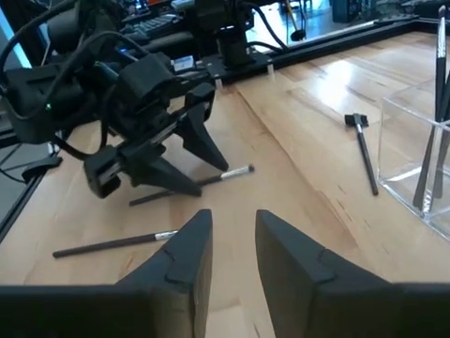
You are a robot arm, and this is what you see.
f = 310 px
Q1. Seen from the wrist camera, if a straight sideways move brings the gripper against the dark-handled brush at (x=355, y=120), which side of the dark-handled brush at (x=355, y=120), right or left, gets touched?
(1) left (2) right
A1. 1

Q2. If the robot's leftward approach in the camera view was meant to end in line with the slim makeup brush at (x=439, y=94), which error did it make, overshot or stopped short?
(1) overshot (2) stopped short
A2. 1

